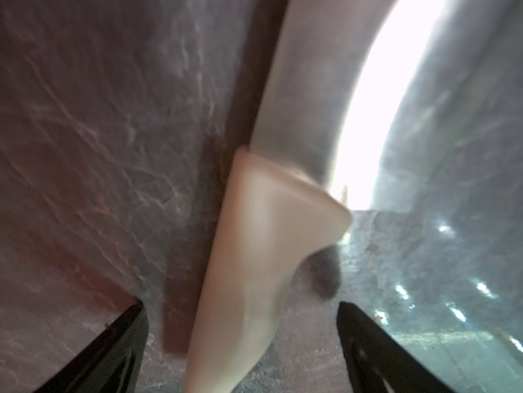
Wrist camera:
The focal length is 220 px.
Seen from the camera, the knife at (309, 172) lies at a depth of 0.064 m.
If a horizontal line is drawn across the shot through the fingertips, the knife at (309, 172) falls above it.
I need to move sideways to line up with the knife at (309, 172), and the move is 0.020 m to the right.
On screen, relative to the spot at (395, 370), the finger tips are higher.
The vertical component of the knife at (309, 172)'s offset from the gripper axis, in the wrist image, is 0.064 m up.
